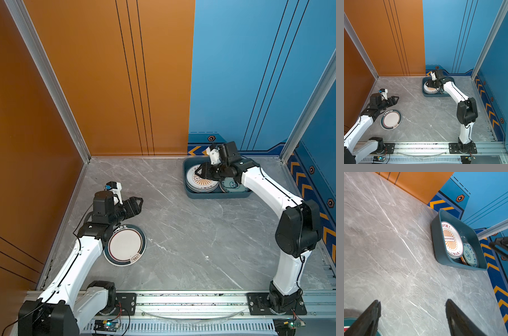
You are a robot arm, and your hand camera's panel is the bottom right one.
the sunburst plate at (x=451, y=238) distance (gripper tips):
43.4cm
